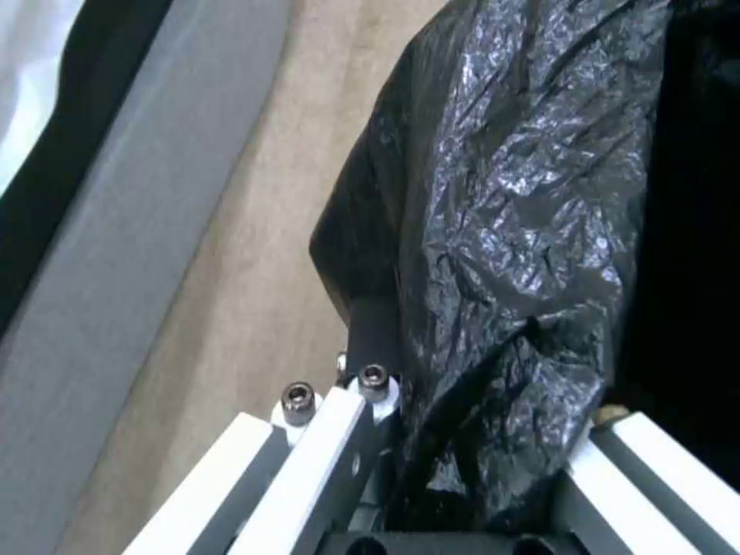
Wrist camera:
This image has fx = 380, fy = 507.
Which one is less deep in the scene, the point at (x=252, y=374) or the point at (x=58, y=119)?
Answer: point at (x=58, y=119)
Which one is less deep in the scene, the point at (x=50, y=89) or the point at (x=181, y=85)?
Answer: point at (x=50, y=89)
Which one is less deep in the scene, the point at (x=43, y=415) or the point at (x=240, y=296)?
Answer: point at (x=43, y=415)
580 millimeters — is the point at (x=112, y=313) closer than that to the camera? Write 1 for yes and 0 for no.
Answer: 1
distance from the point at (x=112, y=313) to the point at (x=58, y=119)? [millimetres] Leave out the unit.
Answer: 164
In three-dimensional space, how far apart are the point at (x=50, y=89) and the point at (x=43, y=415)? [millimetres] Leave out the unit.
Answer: 237
